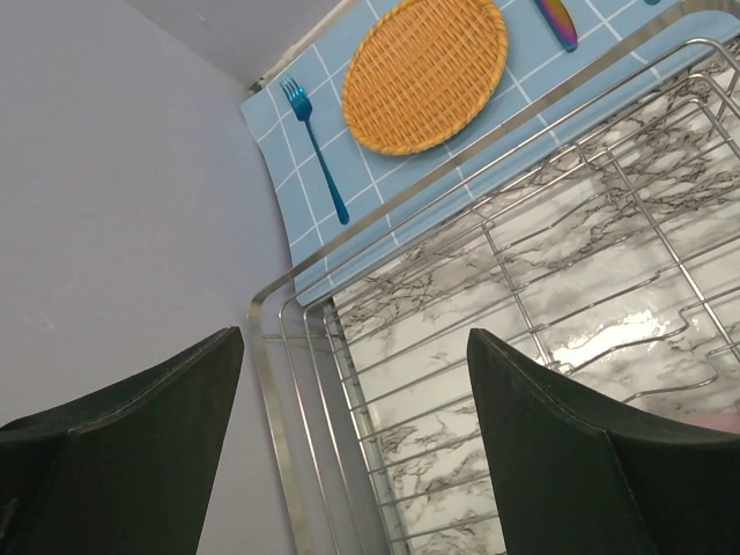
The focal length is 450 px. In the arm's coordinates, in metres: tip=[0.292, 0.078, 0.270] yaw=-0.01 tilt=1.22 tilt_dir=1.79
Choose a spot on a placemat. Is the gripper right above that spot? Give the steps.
Placemat: pixel (368, 178)
Going straight down, the gripper lands at: (536, 382)
Offset right in the image: about -0.148 m
Offset up in the image: about 0.215 m
Image right, in the arm's axes = (cos(yaw), sin(yaw)) = (cos(-0.01), sin(-0.01)) = (1.000, -0.010)
Image up, in the arm's axes = (-sin(yaw), cos(yaw)) = (0.010, 1.000)
Move = offset right * image right + offset up * image up = -0.148 * (1.000, -0.010) + 0.215 * (0.010, 1.000) = (-0.146, 0.216) m
Goal = tip + move = (0.292, 0.078) + (-0.146, 0.216) = (0.146, 0.294) m
Distance to move = sqrt((-0.146)^2 + 0.216^2) = 0.261 m
Lined up (within 0.02 m)? 0.261 >= 0.02, so no
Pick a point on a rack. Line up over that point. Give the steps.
Rack: pixel (597, 260)
Going straight down, the gripper lands at: (536, 382)
Offset right in the image: about 0.055 m
Offset up in the image: about 0.090 m
Image right, in the arm's axes = (cos(yaw), sin(yaw)) = (cos(-0.01), sin(-0.01)) = (1.000, -0.010)
Image up, in the arm's axes = (-sin(yaw), cos(yaw)) = (0.010, 1.000)
Move = offset right * image right + offset up * image up = 0.055 * (1.000, -0.010) + 0.090 * (0.010, 1.000) = (0.056, 0.089) m
Goal = tip + move = (0.292, 0.078) + (0.056, 0.089) = (0.348, 0.167) m
Distance to move = sqrt(0.056^2 + 0.089^2) = 0.105 m
Lined up already (within 0.02 m)? 0.105 >= 0.02, so no
